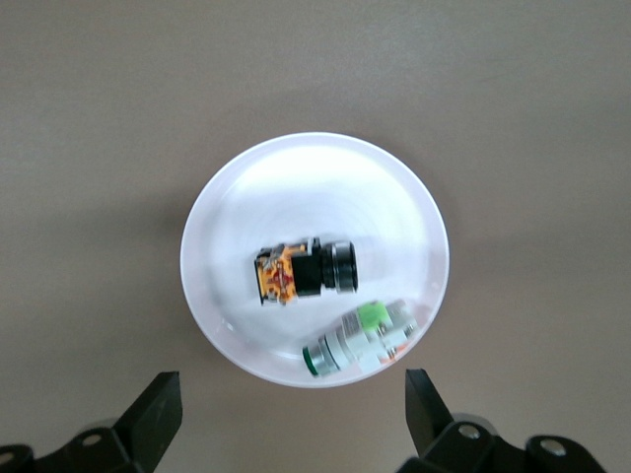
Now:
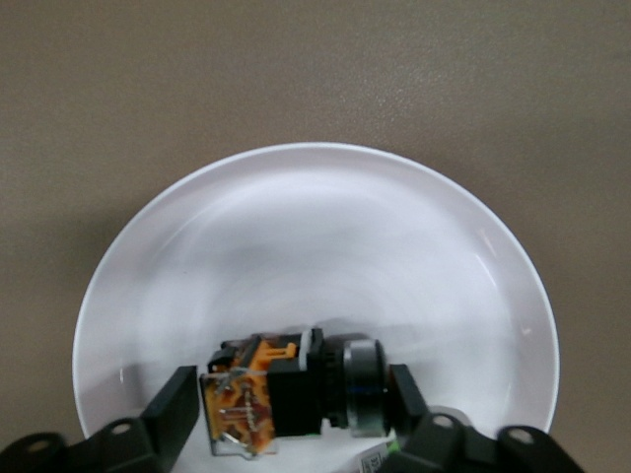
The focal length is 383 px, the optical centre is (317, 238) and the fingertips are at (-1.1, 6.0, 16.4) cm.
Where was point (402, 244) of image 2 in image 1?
[364, 190]
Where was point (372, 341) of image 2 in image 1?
[347, 242]
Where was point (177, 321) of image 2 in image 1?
[234, 238]
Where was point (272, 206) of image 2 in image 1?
[289, 169]
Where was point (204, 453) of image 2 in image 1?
[257, 305]
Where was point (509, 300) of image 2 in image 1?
[424, 222]
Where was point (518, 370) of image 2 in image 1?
[430, 260]
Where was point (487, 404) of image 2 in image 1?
[414, 280]
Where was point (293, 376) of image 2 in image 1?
[304, 258]
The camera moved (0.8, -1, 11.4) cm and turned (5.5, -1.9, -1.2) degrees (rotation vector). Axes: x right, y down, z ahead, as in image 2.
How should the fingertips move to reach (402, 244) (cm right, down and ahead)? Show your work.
Same point in image 1: (364, 190)
Lens distortion: small
Corrected for the turn = (364, 190) rotated by (-5.5, 1.9, 1.2) degrees = (377, 228)
Parallax in x = 377 − 402 = -25 px
Pixels from centre = 377 − 317 = 60 px
Depth = (focal length × move right − pixels from centre × move ahead) ÷ parallax = (383 × 0.8 − 60 × 11.4) ÷ (-25) = (306.4 − 684) ÷ (-25) = -377.6 ÷ (-25) = 15.1 cm
Right of the camera = (x − centre x) × depth ÷ focal length = (402 − 317) × 15.1 ÷ 383 = 3.4 cm
Down from the camera = (y − centre y) × depth ÷ focal length = (244 − 238) × 15.1 ÷ 383 = 0.2 cm
Offset = (right, down, depth) − fingertips = (3.4, 0.2, 15.1) − (-1.1, 6.0, 16.4) = (4.5, -5.8, -1.3) cm
Between the fingers? no
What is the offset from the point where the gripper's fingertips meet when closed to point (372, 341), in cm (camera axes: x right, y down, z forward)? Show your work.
Same point in image 1: (347, 242)
Lens distortion: small
Corrected for the turn = (347, 242) rotated by (-5.5, 1.9, 1.2) degrees = (360, 280)
Parallax in y = 280 − 341 = -61 px
Pixels from centre = 280 − 238 = 42 px
Depth = (focal length × move down − pixels from centre × move ahead) ÷ parallax = (383 × (-1) − 42 × 11.4) ÷ (-61) = (-383 − 478.8) ÷ (-61) = -861.8 ÷ (-61) = 14.1 cm
Right of the camera = (x − centre x) × depth ÷ focal length = (372 − 317) × 14.1 ÷ 383 = 2.0 cm
Down from the camera = (y − centre y) × depth ÷ focal length = (341 − 238) × 14.1 ÷ 383 = 3.8 cm
Offset = (right, down, depth) − fingertips = (2.0, 3.8, 14.1) − (-1.1, 6.0, 16.4) = (3.1, -2.2, -2.3) cm
Between the fingers? no
